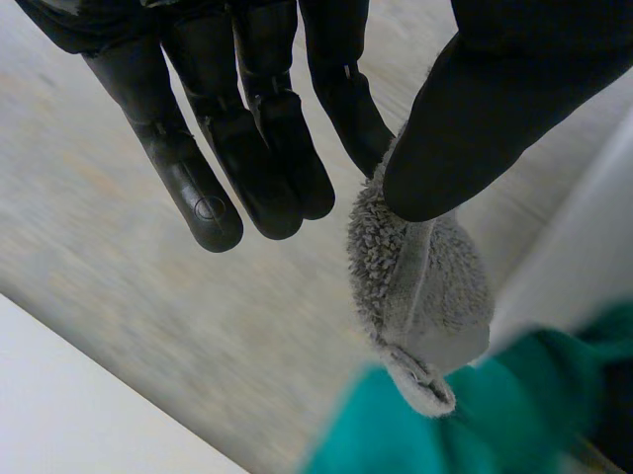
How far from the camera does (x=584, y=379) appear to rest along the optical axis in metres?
0.284

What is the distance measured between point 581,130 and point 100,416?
817mm

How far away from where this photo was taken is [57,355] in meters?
0.557

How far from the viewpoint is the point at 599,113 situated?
22.83 inches

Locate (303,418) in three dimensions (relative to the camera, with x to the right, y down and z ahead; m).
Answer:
(-0.021, 0.267, 0.579)

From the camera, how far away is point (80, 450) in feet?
1.769

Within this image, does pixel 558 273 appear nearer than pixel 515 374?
No

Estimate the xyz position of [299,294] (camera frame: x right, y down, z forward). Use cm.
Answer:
(-2.7, 8.1, 57.8)

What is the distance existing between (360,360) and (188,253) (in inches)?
11.91

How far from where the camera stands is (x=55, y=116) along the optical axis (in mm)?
574

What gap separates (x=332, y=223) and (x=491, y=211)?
23.8 cm

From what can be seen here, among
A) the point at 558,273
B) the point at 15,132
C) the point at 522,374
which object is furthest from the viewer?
the point at 15,132

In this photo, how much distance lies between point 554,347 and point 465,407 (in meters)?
0.085

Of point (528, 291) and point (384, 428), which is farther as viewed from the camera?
point (528, 291)

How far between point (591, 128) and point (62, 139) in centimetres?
79.4

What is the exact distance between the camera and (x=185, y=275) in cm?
57.7

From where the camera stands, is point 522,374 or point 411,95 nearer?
point 522,374

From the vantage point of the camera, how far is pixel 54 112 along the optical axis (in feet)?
1.883

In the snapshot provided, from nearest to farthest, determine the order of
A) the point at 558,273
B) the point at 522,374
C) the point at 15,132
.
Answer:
the point at 522,374, the point at 558,273, the point at 15,132

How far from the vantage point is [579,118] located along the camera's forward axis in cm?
58.0

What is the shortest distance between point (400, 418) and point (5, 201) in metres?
0.635

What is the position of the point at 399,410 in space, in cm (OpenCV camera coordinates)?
(5.3, 11.2, 25.3)

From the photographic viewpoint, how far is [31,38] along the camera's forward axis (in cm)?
57.3
